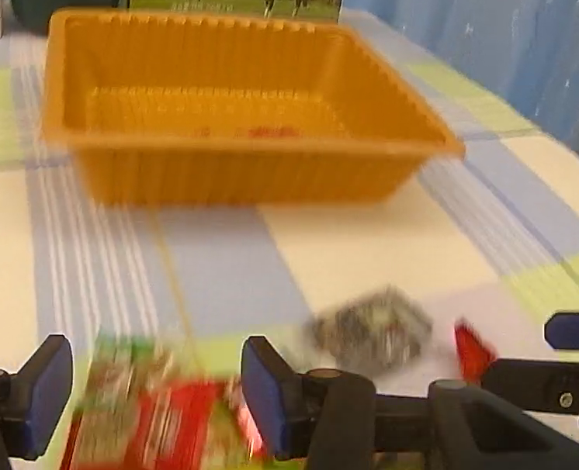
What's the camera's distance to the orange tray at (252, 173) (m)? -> I'd estimate 0.354 m.
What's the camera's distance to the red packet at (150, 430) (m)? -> I'd estimate 0.193 m.
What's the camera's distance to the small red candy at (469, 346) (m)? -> I'd estimate 0.298 m.
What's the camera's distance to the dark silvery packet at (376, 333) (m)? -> I'd estimate 0.286 m.
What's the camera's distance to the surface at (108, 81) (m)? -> I'd estimate 0.459 m.
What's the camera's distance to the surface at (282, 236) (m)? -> I'd estimate 0.369 m.
